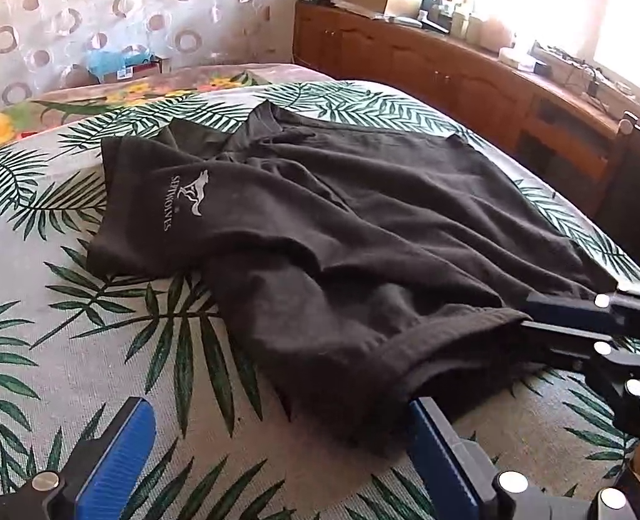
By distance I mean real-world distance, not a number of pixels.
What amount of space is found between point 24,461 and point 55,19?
184.9 centimetres

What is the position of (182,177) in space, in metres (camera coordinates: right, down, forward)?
(-0.071, -0.045, 0.193)

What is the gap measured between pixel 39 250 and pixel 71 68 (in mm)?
1726

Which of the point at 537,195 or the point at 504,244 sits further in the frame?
the point at 537,195

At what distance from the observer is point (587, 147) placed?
3.128 feet

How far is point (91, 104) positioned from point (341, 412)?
1.116 meters

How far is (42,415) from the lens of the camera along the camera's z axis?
0.363 feet

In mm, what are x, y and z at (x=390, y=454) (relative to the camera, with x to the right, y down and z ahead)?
(26, 68, 124)

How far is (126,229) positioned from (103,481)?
0.467ft

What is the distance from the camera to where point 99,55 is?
1.358 m

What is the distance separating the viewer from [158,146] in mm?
213

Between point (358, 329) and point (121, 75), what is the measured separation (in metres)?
1.660

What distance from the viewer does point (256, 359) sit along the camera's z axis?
140 millimetres

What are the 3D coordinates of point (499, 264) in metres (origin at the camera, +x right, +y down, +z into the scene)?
(0.101, 0.000, 0.203)

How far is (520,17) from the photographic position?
1222mm

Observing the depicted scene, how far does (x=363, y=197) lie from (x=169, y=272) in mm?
118

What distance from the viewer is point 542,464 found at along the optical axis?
0.126 metres

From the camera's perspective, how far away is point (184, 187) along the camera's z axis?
0.187 metres

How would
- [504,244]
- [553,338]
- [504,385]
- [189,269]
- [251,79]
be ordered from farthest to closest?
[251,79], [504,244], [189,269], [504,385], [553,338]

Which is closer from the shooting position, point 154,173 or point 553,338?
point 553,338

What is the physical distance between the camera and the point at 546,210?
277 millimetres

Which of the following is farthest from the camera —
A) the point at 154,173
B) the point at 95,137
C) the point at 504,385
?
the point at 95,137
